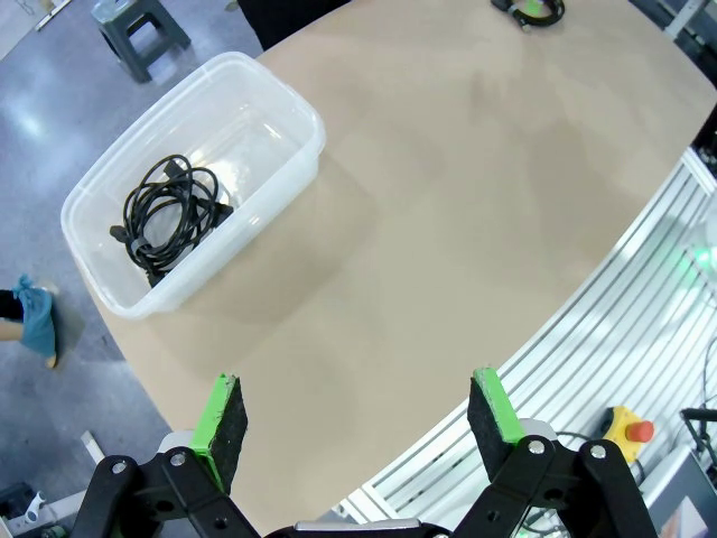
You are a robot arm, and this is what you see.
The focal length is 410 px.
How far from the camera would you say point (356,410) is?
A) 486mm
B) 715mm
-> A) 486mm
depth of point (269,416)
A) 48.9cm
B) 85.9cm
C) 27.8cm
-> A) 48.9cm
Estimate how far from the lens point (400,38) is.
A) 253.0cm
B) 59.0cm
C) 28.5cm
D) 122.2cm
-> B) 59.0cm
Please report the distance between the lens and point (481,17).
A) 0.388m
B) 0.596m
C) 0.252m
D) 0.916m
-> B) 0.596m
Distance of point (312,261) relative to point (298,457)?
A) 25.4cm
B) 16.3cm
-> A) 25.4cm
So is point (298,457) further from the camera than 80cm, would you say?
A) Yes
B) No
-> B) No
